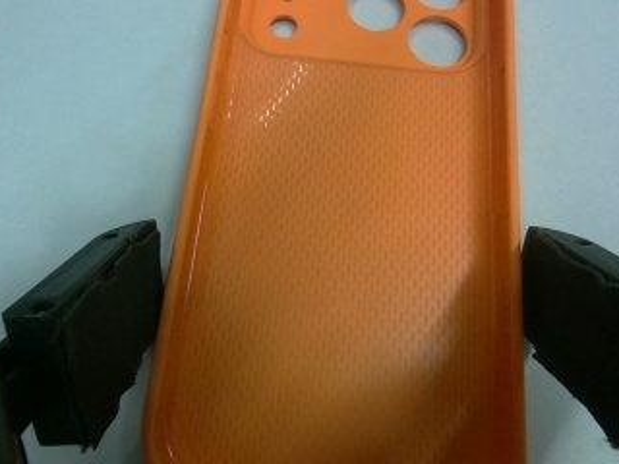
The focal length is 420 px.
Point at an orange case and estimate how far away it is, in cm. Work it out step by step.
Position in the image: (337, 354)
Opposite edges: (176, 232), (517, 232)
Size in the image = 517 - 176 = 341 px
True size: about 7.3 cm
Distance = focal length * true size / size in the image = 420 * 7.3 / 341 = 9.0 cm
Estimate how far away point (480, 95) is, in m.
0.11
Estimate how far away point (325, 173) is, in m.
0.10
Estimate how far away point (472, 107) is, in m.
0.10
